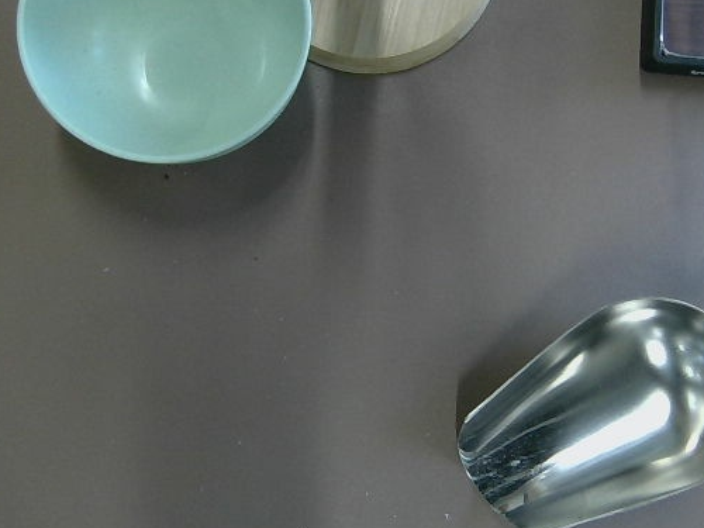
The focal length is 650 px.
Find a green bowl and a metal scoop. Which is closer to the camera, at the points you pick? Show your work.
Green bowl: at (162, 27), depth ≈ 39.8 cm
Metal scoop: at (613, 411), depth ≈ 35.8 cm
Comparison: 35.8 < 39.8
Closer to the camera: metal scoop
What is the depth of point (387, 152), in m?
0.40
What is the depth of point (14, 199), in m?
0.39
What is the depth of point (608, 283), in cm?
39.4
